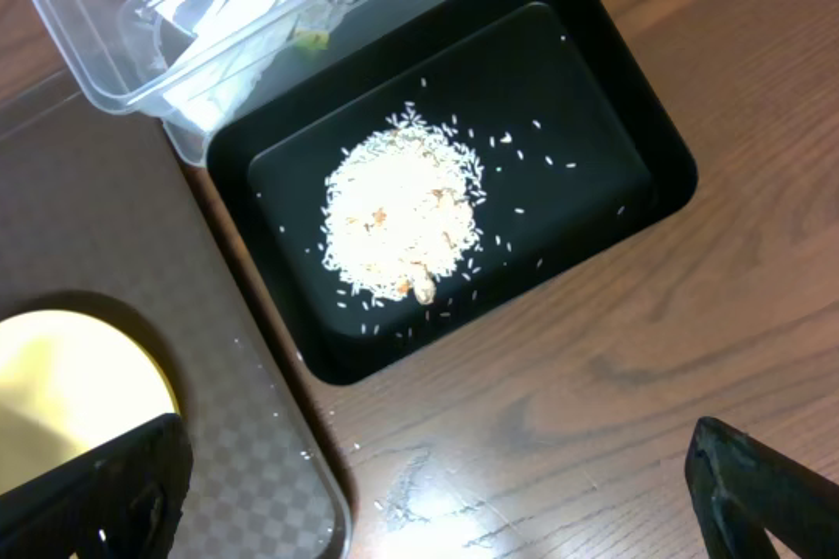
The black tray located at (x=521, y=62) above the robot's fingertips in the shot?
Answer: Yes.
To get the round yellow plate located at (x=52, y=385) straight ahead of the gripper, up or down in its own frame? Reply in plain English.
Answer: To aim directly at the round yellow plate located at (x=52, y=385), the end effector must shift, in its own frame, down.
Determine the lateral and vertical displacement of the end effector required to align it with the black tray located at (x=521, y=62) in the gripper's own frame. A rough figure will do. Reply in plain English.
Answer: The move is 60 millimetres right and 62 millimetres up.
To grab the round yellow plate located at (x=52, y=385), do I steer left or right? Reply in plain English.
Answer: Left.
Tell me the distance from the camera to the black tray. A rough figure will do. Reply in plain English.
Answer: About 351 millimetres from the camera.
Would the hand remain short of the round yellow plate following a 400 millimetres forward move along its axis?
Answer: no
